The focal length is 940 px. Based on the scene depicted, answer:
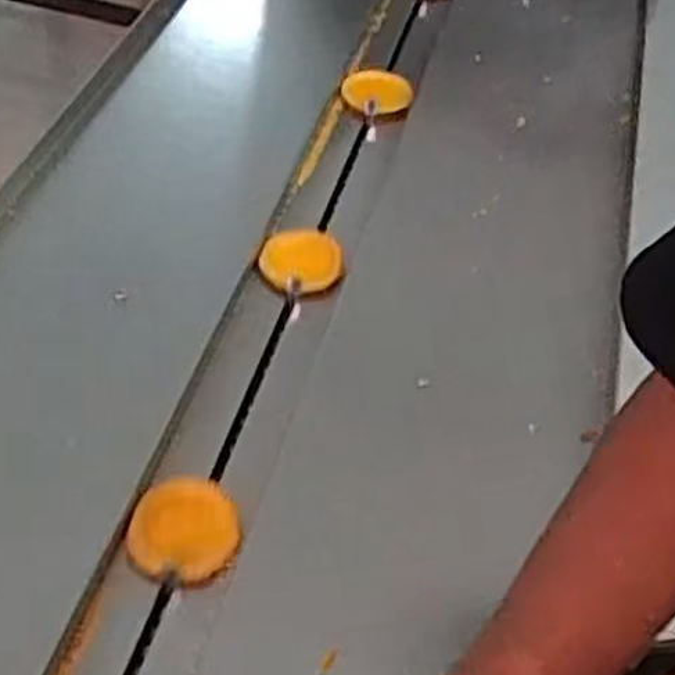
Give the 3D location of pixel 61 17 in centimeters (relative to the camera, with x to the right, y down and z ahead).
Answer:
(-66.1, -76.7, 216.6)

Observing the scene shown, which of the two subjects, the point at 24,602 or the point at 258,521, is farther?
the point at 24,602

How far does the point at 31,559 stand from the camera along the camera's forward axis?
0.803 meters

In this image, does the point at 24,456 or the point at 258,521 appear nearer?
the point at 258,521

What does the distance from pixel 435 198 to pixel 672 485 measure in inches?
17.24

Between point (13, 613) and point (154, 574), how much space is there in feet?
0.906

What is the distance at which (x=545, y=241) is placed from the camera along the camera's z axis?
818 millimetres

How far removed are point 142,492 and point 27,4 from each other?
184.3 cm

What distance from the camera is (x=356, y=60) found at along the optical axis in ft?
3.256

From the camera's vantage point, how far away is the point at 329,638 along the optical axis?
0.594 metres

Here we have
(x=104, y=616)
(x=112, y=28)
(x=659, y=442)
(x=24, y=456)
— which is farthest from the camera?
(x=112, y=28)

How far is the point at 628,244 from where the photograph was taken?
84.8 cm

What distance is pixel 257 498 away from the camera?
0.625 m

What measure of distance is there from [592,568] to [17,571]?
0.531 metres

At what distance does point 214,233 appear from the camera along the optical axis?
1.429 meters

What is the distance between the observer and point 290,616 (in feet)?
1.950

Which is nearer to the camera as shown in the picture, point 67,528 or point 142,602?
point 142,602

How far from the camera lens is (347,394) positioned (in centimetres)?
67.3

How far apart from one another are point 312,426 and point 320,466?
0.092 feet

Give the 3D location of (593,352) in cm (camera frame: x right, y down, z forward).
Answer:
(19.5, 1.0, 72.8)

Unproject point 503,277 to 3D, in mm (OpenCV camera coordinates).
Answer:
(134, -49, 763)

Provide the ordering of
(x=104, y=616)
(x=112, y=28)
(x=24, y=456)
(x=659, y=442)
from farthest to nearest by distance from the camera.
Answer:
(x=112, y=28), (x=24, y=456), (x=104, y=616), (x=659, y=442)
